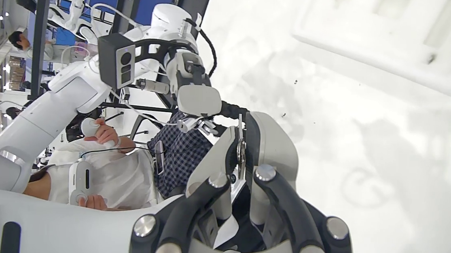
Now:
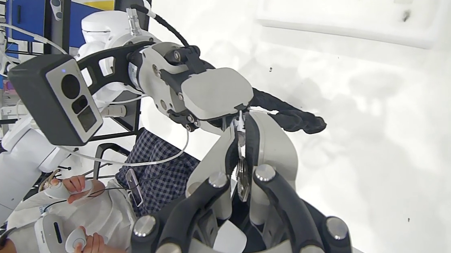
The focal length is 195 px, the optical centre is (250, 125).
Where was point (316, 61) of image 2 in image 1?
[338, 83]
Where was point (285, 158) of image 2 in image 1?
moved
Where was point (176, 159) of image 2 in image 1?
[199, 143]
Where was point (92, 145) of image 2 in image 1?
[134, 113]
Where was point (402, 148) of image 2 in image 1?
[400, 186]
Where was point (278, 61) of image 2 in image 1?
[304, 76]
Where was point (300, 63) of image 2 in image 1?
[323, 82]
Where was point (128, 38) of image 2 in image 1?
[175, 37]
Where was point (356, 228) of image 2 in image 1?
hidden
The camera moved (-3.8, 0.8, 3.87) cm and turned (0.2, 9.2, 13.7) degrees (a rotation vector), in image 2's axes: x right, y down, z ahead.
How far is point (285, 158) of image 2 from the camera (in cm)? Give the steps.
Match in image 1: it moved, so can't triangulate
Depth ~ 9.9 cm
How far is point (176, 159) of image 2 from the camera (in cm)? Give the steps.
Match in image 1: (199, 143)
Lens distortion: small
With the camera's turn undone = (199, 143) rotated by (-0.2, -9.2, -13.7) degrees = (170, 161)
Parallax in x = 170 - 176 = -6 px, too small to triangulate
Depth ~ 72.9 cm
